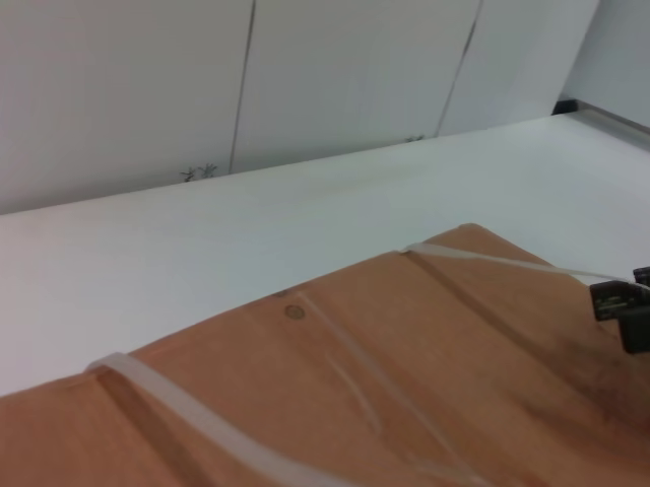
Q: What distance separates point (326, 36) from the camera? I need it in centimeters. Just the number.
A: 73
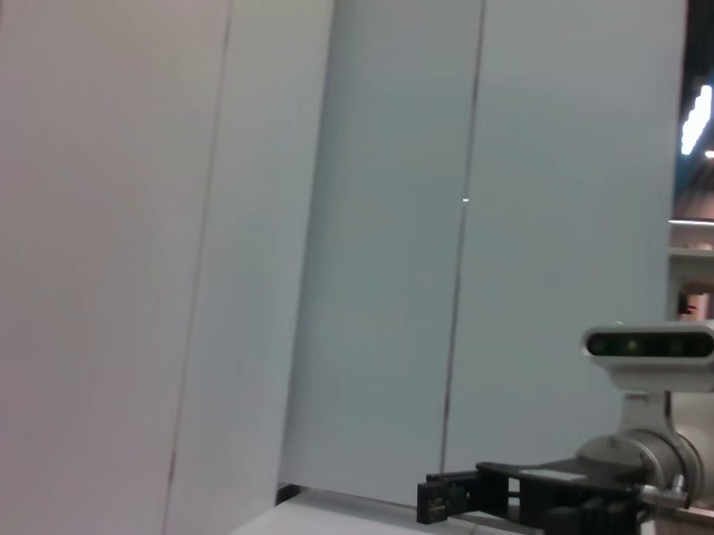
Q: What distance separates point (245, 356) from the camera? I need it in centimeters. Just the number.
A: 124
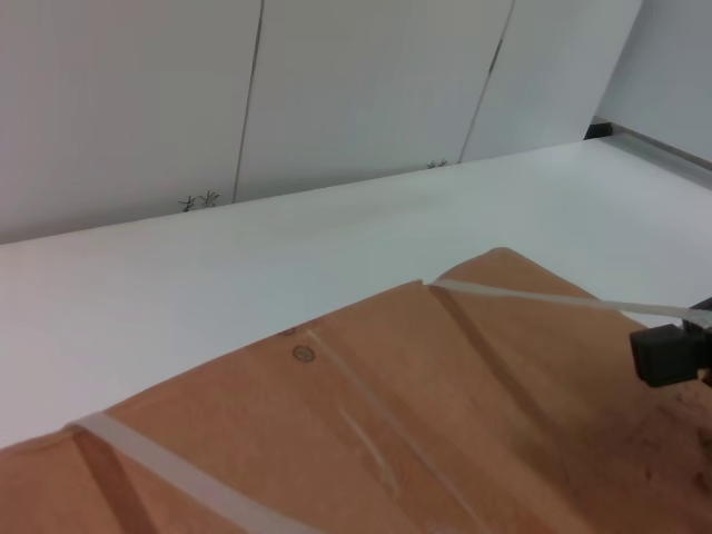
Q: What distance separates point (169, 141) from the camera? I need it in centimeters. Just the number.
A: 65
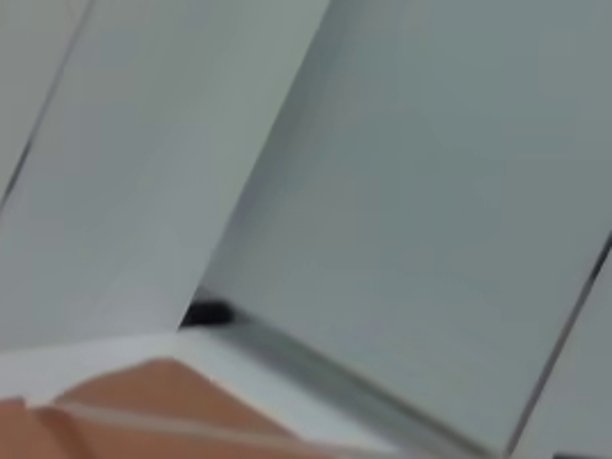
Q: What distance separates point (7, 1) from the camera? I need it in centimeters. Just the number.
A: 90
